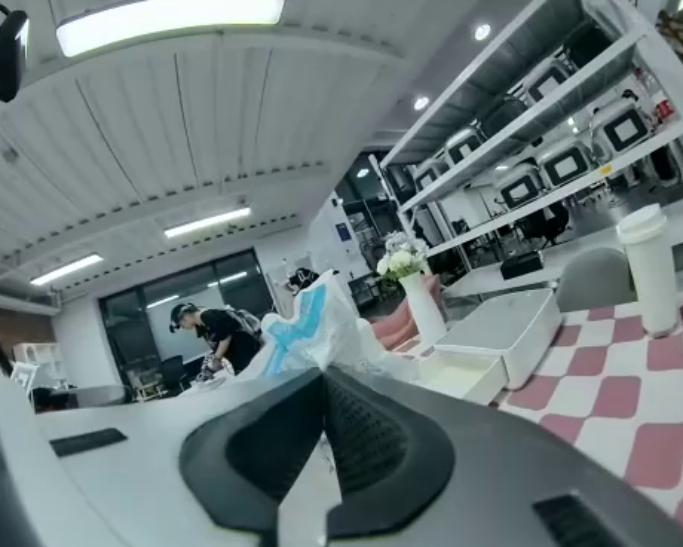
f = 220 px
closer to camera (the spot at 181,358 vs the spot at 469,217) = spot at 181,358
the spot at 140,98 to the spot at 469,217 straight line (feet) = 29.0
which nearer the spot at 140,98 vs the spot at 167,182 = spot at 140,98
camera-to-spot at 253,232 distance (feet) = 15.2
